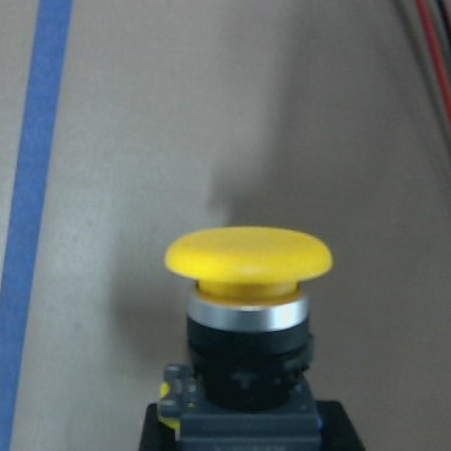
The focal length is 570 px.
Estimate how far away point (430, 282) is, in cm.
19.0
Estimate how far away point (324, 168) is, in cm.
18.4
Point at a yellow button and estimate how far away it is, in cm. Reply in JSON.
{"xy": [234, 261], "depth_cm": 13.1}
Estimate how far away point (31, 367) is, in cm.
19.1
